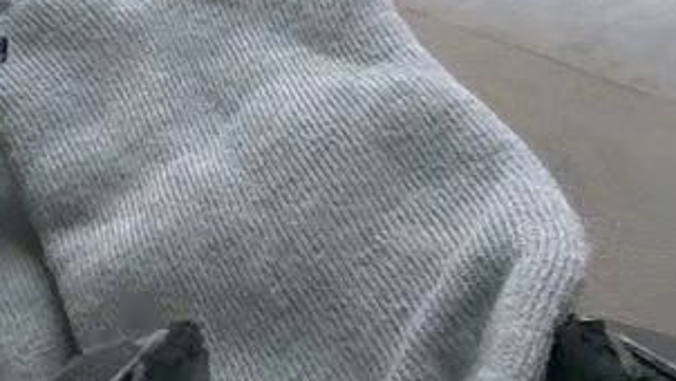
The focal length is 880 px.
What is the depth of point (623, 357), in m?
0.08
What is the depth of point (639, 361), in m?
0.08
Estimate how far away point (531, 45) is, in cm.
15.3
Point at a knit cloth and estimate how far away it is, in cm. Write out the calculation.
Pixel: (245, 158)
Edges: (66, 308), (489, 114)
Span in pixels = √((489 − 66)² + (308 − 114)²) = 465 px
Physical span ≈ 6.9 cm
Distance = focal length × physical span / span in pixels = 880 × 6.9 / 465 = 13.1 cm
